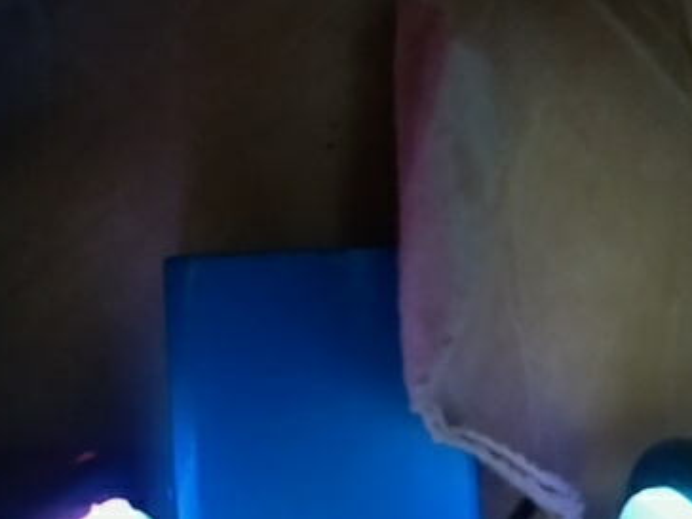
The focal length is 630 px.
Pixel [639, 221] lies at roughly 10.4 cm from the camera.
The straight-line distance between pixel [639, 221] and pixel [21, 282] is 10.7 cm.
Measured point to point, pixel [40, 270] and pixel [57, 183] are 1.5 cm apart.
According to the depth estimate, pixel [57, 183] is 11.0 cm from the camera.
